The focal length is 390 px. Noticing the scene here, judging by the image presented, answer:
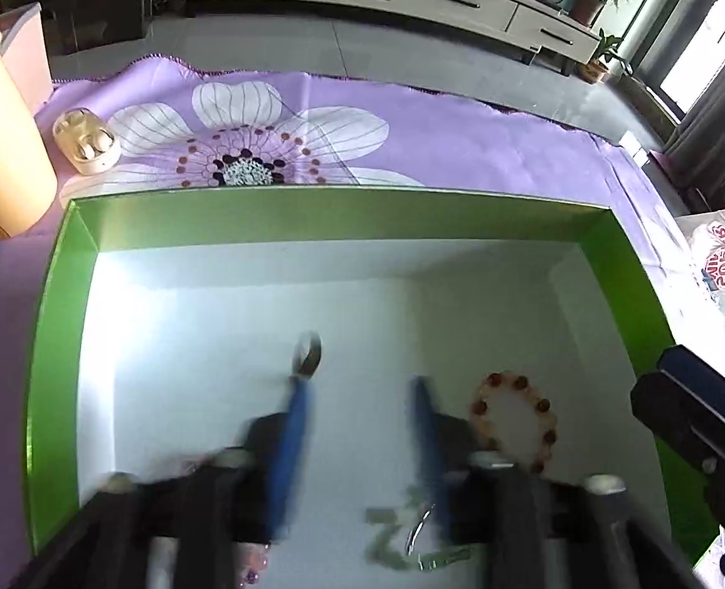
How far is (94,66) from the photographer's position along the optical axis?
0.953 metres

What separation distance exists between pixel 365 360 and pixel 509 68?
75.38 inches

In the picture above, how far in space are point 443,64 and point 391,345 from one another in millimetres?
1558

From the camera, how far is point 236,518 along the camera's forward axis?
6.7 centimetres

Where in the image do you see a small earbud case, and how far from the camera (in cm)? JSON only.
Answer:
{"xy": [86, 140], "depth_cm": 20.0}

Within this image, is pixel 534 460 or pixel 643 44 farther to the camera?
pixel 643 44

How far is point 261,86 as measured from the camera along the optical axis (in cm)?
28.9

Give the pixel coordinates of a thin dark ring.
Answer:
(310, 357)

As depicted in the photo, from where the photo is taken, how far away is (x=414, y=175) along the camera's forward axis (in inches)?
10.63

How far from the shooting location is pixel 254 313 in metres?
0.188

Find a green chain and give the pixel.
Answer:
(402, 544)

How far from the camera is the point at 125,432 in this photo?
0.470 ft

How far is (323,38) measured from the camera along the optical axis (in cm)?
125.7

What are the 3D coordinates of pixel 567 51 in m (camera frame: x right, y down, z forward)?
(1.112, -1.302, 1.558)

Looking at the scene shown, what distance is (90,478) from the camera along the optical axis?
0.109 m

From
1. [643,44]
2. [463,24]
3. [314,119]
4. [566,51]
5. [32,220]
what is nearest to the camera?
[32,220]

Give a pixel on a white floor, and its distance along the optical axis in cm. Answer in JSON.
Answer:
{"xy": [207, 367], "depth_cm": 17.0}

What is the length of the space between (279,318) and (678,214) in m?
2.042

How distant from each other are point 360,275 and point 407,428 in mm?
83

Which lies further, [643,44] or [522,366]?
[643,44]

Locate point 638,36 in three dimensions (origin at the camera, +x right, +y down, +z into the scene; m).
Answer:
(1.859, -1.709, 1.627)
